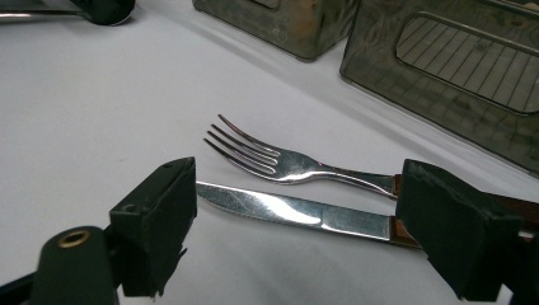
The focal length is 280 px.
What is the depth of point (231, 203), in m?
0.143
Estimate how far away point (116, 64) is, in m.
0.219
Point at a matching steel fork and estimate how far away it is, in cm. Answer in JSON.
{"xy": [281, 165], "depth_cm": 15.9}
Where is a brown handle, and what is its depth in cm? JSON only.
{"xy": [524, 207], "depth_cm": 12.9}
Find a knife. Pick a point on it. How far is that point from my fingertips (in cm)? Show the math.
Where the fingertips would meet: pixel (291, 168), depth ≈ 11.2 cm
Knife: pixel (280, 209), depth ≈ 14.1 cm
Ahead = object depth - fingertip depth = 14.1 - 11.2 = 2.9 cm
Right of the fingertips ≈ -0.3 cm
Down from the fingertips ≈ 2.2 cm
Distance = sqrt(ahead^2 + right^2 + down^2) = sqrt(2.9^2 + (-0.3)^2 + 2.2^2) = 3.7 cm
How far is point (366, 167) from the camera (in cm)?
16.1
